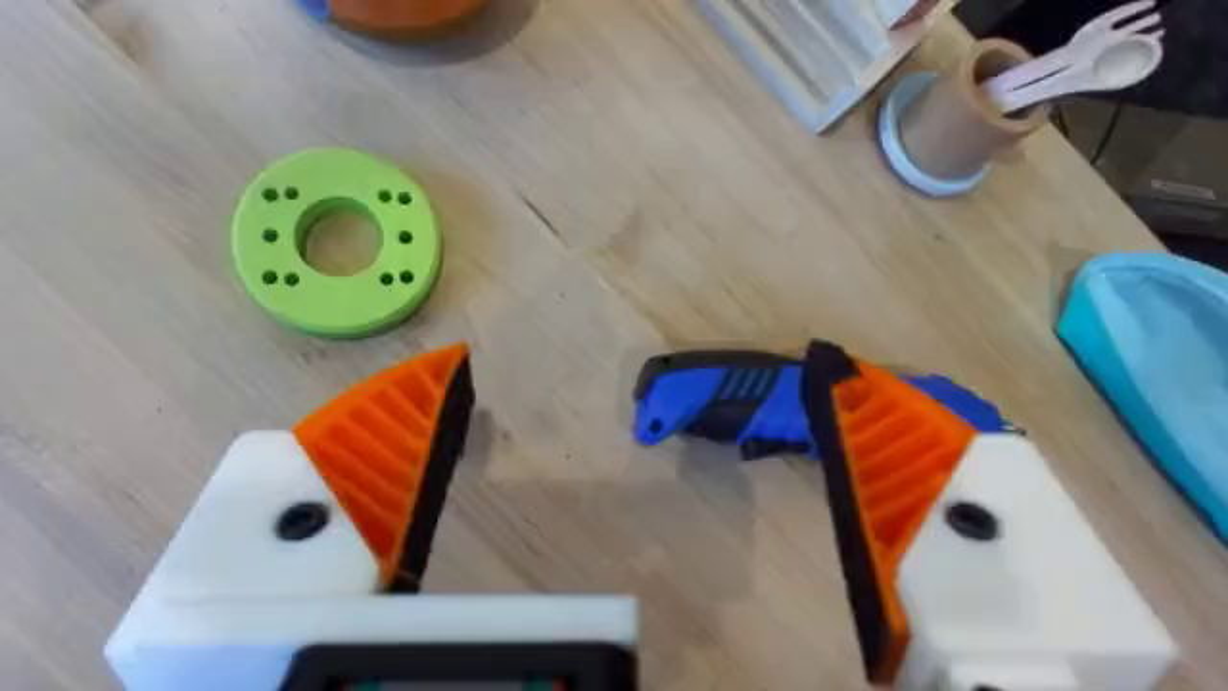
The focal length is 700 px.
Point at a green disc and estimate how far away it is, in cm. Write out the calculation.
Position in the image: (321, 181)
Endpoints: (336, 148), (336, 336)
Span in pixels = 336 − 148 = 188 px
Physical span ≈ 8.8 cm
Distance from the camera = focal length × physical span / span in pixels = 700 × 8.8 / 188 = 32.8 cm
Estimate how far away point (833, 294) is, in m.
0.407
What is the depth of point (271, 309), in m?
0.306
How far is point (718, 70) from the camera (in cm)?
41.5
